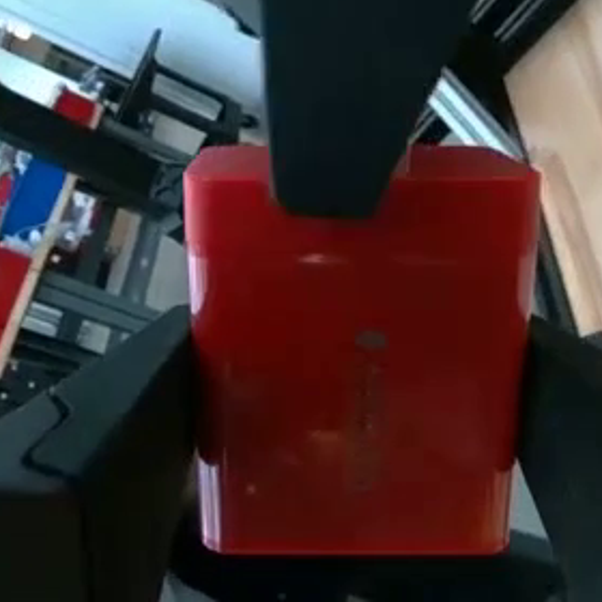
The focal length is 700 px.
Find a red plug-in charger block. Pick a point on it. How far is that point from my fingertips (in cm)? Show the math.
Where the fingertips would meet: pixel (354, 335), depth ≈ 10.9 cm
Red plug-in charger block: pixel (360, 314), depth ≈ 8.9 cm
Ahead = object depth − fingertip depth = 8.9 − 10.9 = -2.0 cm
Right of the fingertips ≈ -0.1 cm
Down from the fingertips ≈ -0.6 cm
Distance = √(ahead² + right² + down²) = √((-2.0)² + (-0.1)² + (-0.6)²) = 2.1 cm
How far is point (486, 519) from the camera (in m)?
0.096
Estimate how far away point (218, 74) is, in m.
4.179
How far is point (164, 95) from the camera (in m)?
3.972
